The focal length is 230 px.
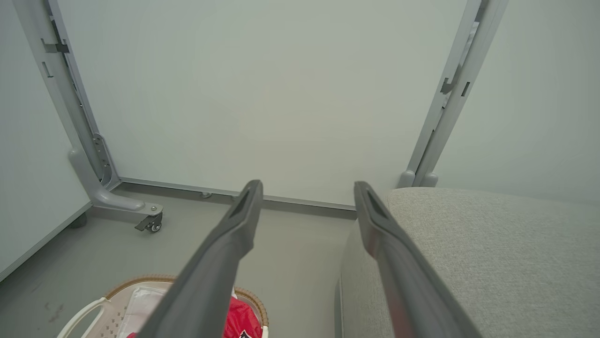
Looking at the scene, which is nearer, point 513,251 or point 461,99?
point 513,251

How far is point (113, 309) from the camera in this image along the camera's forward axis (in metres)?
0.394

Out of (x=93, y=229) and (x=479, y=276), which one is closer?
(x=479, y=276)

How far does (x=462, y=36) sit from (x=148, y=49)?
76.1cm

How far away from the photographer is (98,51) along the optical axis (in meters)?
0.579

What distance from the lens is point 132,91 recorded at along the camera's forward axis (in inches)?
24.83

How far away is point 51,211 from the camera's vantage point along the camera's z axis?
1.826ft

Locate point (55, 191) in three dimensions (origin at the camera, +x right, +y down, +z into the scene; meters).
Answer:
(-0.626, 0.057, 0.561)

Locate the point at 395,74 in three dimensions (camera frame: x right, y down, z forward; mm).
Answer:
(237, -232, 562)

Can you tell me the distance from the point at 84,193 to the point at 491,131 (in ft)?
3.793

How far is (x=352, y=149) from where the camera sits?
0.670 metres

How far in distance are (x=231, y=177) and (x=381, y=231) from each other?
718 millimetres

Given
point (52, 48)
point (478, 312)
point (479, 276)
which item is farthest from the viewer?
point (52, 48)

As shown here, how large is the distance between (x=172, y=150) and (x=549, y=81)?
40.97 inches

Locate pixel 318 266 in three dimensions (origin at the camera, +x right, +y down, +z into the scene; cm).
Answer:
(5.3, 27.5, 64.9)

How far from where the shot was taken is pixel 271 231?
746 mm

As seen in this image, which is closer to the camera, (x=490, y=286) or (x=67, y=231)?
(x=490, y=286)

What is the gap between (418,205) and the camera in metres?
0.371

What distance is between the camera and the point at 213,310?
61 millimetres

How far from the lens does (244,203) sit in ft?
0.310

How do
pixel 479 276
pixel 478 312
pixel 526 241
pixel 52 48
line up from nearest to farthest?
1. pixel 478 312
2. pixel 479 276
3. pixel 526 241
4. pixel 52 48

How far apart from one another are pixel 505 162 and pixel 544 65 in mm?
263

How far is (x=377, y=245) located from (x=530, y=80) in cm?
74.4
